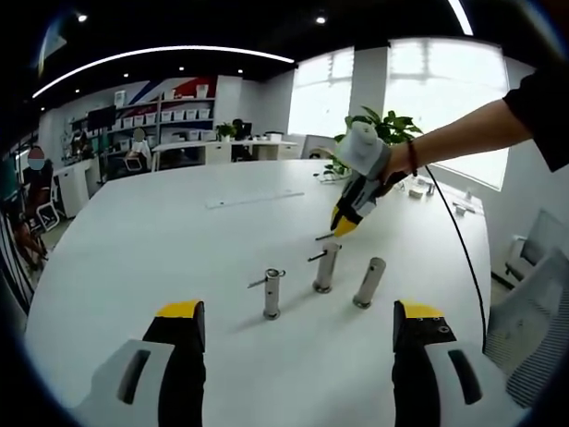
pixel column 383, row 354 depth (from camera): 5.7 inches
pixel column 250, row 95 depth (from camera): 193.0 inches
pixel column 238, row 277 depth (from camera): 9.8 inches
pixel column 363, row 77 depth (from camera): 91.4 inches
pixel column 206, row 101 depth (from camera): 168.0 inches
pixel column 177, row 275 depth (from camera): 9.3 inches
